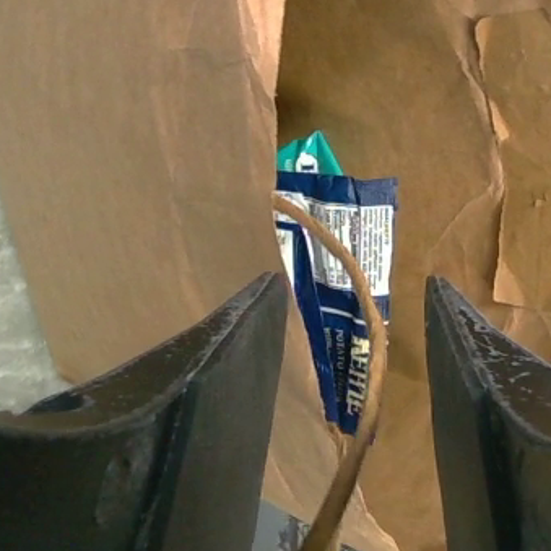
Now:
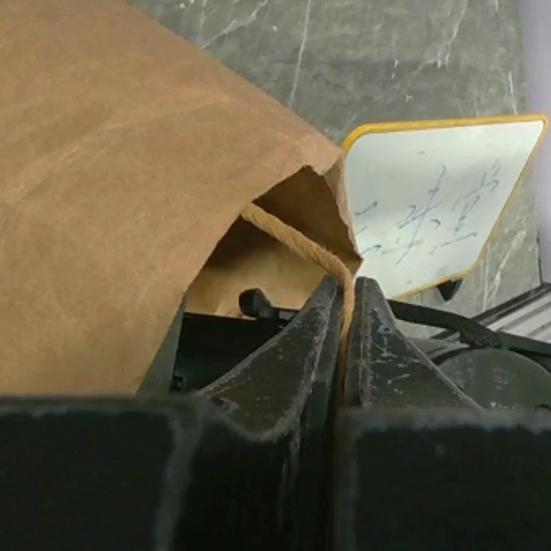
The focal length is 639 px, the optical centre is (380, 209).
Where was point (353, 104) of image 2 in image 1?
hidden
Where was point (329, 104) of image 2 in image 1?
hidden
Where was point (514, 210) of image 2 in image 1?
hidden
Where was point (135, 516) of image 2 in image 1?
on the gripper
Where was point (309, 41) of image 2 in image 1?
hidden
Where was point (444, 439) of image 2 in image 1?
on the gripper
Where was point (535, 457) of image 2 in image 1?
on the gripper
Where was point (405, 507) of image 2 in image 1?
on the gripper
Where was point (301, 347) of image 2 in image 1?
on the gripper
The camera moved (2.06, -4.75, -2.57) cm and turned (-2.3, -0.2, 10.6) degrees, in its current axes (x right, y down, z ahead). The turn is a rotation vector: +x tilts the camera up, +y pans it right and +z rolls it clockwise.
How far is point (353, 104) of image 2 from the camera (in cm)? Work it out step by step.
Match in image 1: hidden, so can't triangulate
Estimated depth ≈ 65.6 cm
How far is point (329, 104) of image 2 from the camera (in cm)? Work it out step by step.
Match in image 1: hidden, so can't triangulate
Estimated depth ≈ 63.1 cm
